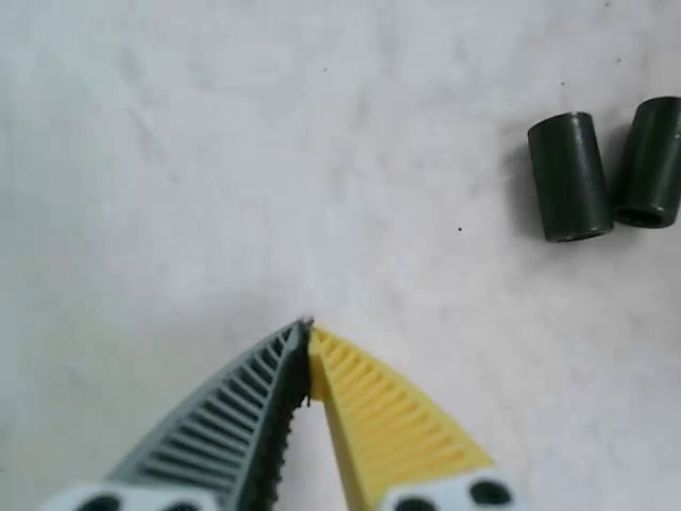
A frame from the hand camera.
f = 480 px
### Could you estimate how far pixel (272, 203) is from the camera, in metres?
Around 0.151 m.

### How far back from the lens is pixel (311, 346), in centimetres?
Roughly 11.8 cm from the viewpoint.

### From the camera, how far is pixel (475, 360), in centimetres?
Around 13.9 cm.

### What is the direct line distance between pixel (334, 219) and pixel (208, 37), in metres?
About 0.077 m, straight-line.

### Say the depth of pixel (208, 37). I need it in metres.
Its depth is about 0.163 m.

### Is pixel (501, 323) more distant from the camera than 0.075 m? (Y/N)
Y

